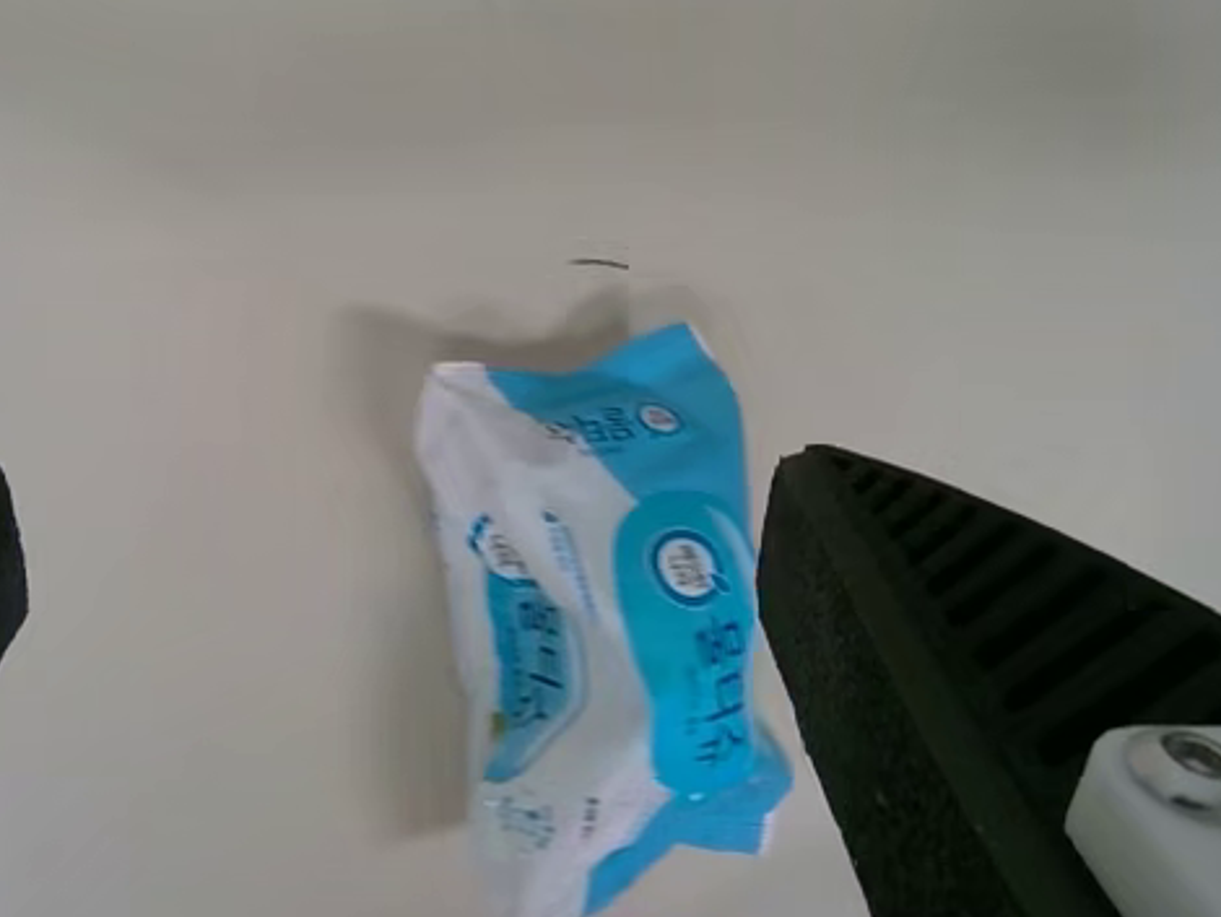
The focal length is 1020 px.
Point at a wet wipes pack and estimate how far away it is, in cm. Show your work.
Position in the image: (593, 520)
Edge pixels: (571, 371), (641, 873)
Span in the image = sqrt((641 - 571)^2 + (873 - 371)^2) = 507 px
Physical span ≈ 12.6 cm
Depth = focal length * physical span / span in the image = 1020 * 12.6 / 507 = 25.3 cm
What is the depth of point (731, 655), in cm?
22.6
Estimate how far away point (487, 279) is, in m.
0.28
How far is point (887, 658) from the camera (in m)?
0.08
